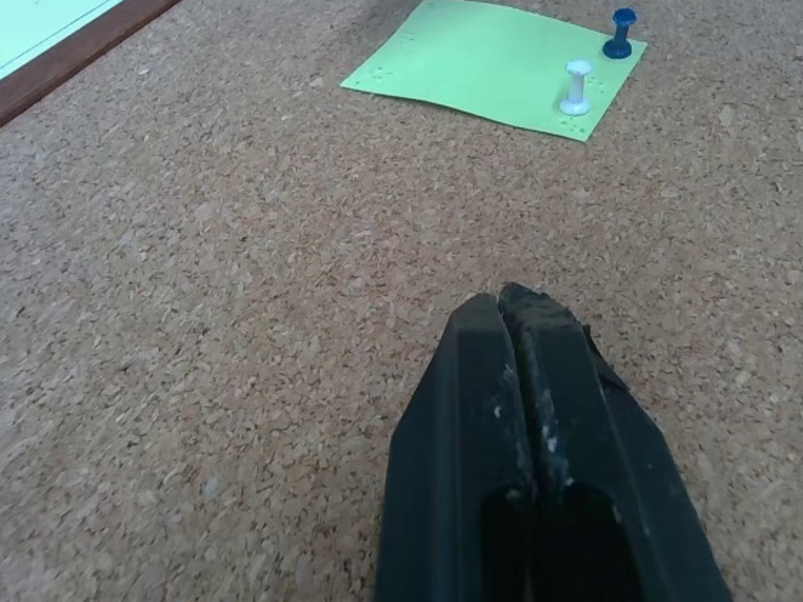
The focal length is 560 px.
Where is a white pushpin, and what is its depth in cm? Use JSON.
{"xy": [576, 85], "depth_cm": 14.1}
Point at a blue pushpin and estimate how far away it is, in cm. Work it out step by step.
Position in the image: (620, 32)
Edges: (615, 59), (624, 7)
Apparent span = sqrt((624 - 615)^2 + (59 - 7)^2) = 53 px
Actual span ≈ 1.4 cm
Depth = focal length * actual span / apparent span = 560 * 1.4 / 53 = 14.8 cm
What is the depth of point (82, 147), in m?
0.150
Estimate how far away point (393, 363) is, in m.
0.104
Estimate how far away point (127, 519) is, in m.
0.090
